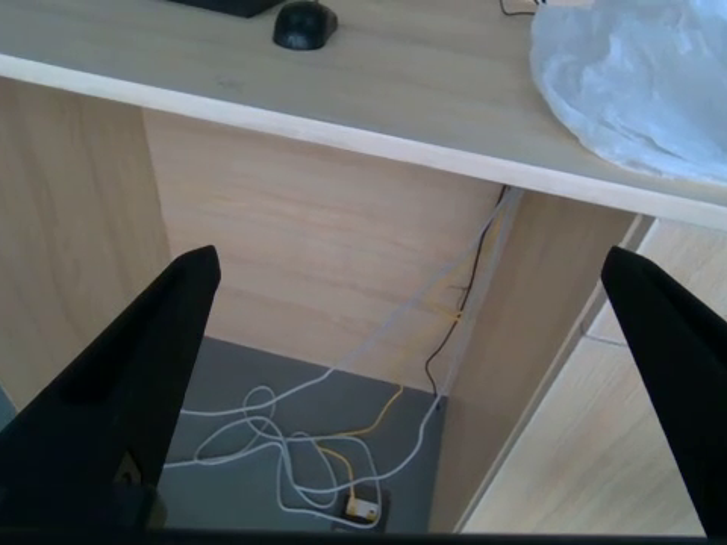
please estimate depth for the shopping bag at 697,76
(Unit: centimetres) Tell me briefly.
Approximately 32.5 cm.

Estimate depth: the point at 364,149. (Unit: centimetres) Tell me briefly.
Around 36.5 cm.

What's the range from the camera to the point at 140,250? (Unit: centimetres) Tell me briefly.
Estimated at 106.9 cm.

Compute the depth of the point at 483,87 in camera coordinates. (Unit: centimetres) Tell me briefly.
I'd say 44.9 cm.

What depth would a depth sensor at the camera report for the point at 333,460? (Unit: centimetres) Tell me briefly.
The point at 333,460 sits about 115.0 cm away.

